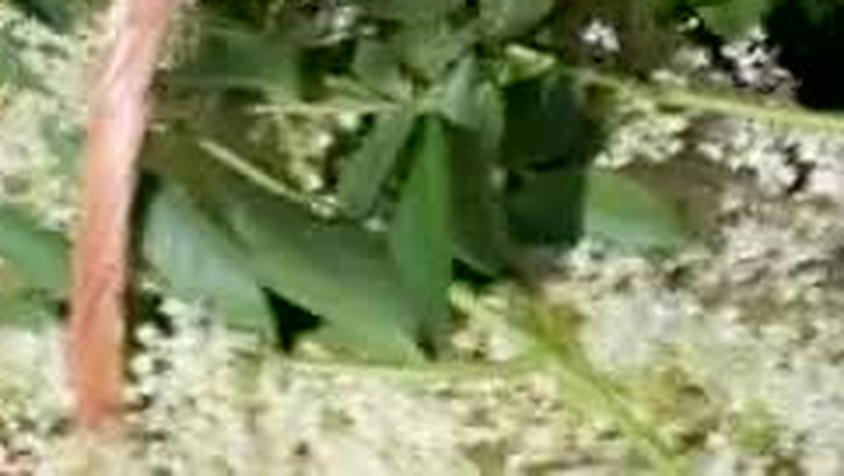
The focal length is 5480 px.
Tell me how far into the scene the green leaf located at (425, 229) sits, measured from the camera. (in metres) Answer: 1.57 m
